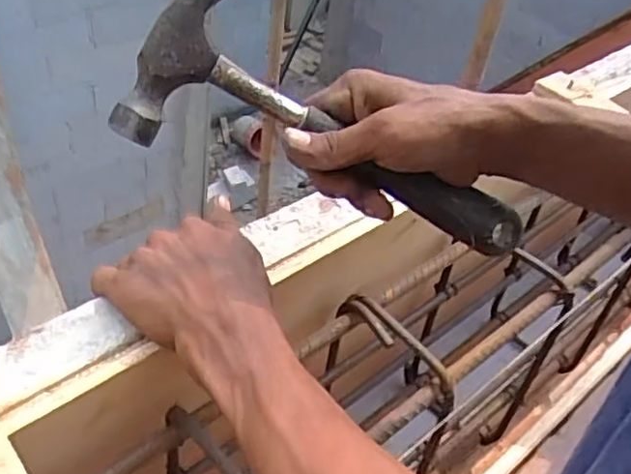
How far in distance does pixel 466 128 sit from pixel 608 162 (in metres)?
0.086

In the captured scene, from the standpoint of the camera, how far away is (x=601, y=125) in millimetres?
382

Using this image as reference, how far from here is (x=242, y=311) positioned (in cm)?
37.0

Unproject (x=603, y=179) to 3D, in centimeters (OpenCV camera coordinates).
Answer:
(16.2, -3.3, 39.2)

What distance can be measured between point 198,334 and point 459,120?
18.1 cm

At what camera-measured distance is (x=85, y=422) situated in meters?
0.395

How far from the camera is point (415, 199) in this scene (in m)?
0.404

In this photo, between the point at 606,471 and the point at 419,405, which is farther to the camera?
the point at 419,405

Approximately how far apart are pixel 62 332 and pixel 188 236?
9.2 centimetres

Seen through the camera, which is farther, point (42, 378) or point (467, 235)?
point (467, 235)

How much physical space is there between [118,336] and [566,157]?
0.905 feet

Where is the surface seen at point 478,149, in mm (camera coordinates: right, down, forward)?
(89, -48, 376)

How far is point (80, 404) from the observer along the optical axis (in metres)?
0.380

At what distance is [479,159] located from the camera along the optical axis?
0.381 m

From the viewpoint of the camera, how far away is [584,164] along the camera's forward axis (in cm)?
38.8

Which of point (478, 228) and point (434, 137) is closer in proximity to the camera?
point (434, 137)

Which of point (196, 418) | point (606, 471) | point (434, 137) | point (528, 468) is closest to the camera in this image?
point (606, 471)

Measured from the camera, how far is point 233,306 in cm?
37.0

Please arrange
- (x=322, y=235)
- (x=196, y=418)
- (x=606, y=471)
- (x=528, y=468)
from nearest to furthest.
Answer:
(x=606, y=471), (x=528, y=468), (x=196, y=418), (x=322, y=235)

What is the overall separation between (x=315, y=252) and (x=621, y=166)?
0.200m

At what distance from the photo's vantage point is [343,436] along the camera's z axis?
0.302 m

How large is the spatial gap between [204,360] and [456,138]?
179 mm

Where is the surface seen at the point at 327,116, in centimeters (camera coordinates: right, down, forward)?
(0.6, -6.8, 38.5)
